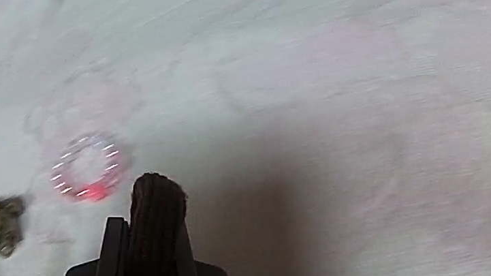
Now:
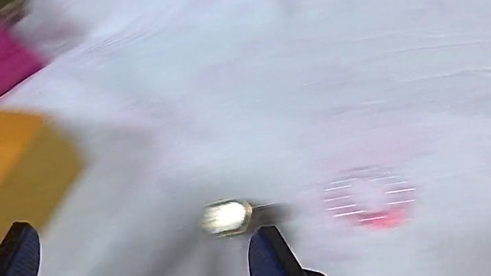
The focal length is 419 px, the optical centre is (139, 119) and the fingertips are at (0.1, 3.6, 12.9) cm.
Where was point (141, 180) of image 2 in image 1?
out of view
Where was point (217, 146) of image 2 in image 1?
out of view
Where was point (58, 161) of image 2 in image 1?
out of view
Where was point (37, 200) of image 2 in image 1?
out of view
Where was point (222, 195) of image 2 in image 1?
out of view
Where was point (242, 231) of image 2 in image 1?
out of view
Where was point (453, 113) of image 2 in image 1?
[183, 45]
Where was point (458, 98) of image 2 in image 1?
[194, 25]
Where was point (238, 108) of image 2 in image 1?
out of view
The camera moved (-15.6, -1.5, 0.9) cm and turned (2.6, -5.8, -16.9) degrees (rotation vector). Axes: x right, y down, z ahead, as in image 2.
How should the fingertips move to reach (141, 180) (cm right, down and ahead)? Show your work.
In image 1: out of view, so can't triangulate
Depth by eye ≈ 32.2 cm
Right of the camera = (x - centre x) * depth / focal length = (141 - 139) * 32.2 / 419 = 0.2 cm
Down from the camera = (y - centre y) * depth / focal length = (180 - 119) * 32.2 / 419 = 4.7 cm
Offset = (right, down, depth) - fingertips = (0.2, 4.7, 32.2) - (0.1, 3.6, 12.9) = (0.1, 1.1, 19.3) cm
Between the fingers? no
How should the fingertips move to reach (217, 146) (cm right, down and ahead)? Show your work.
In image 1: out of view, so can't triangulate
Depth by eye ≈ 31.6 cm
Right of the camera = (x - centre x) * depth / focal length = (217 - 139) * 31.6 / 419 = 5.9 cm
Down from the camera = (y - centre y) * depth / focal length = (146 - 119) * 31.6 / 419 = 2.0 cm
Offset = (right, down, depth) - fingertips = (5.9, 2.0, 31.6) - (0.1, 3.6, 12.9) = (5.8, -1.6, 18.7) cm
Between the fingers? no
